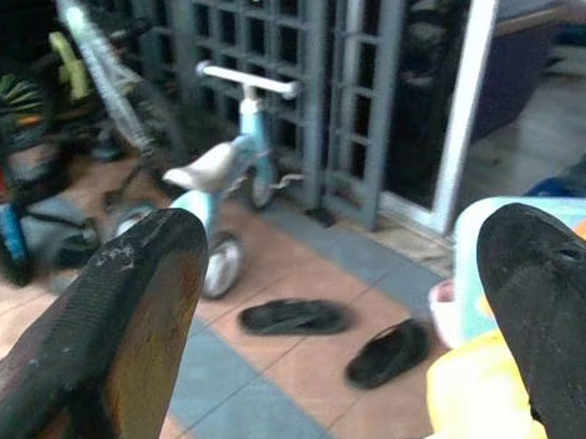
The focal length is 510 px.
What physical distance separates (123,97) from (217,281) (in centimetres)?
67.0

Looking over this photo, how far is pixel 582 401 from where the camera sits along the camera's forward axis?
0.068 meters

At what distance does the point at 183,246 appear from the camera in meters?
0.086

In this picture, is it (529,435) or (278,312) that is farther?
(278,312)

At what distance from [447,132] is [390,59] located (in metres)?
0.260

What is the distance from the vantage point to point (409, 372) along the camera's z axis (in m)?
1.025

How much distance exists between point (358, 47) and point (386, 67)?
0.110 m

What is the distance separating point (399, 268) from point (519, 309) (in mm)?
1220

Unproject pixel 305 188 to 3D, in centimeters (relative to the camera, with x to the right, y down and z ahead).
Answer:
(3.6, -9.1, 144.4)

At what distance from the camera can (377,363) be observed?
1.020 meters

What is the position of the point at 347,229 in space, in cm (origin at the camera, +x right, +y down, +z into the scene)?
(15.3, 2.6, 140.3)

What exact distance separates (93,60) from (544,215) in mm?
1647

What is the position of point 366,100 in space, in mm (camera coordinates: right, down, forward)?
(187, -305, 1269)

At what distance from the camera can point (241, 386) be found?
3.308 ft

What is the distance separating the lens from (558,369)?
0.074m

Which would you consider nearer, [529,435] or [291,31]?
[529,435]

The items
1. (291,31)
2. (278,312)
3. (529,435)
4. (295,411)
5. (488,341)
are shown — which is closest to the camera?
(529,435)

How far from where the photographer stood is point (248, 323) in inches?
44.09

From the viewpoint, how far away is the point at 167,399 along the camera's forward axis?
8.5 cm

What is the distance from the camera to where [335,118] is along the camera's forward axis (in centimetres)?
133.1

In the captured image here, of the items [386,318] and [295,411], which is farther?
[386,318]

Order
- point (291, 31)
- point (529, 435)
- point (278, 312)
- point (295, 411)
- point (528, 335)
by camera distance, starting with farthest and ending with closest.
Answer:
point (291, 31) → point (278, 312) → point (295, 411) → point (529, 435) → point (528, 335)
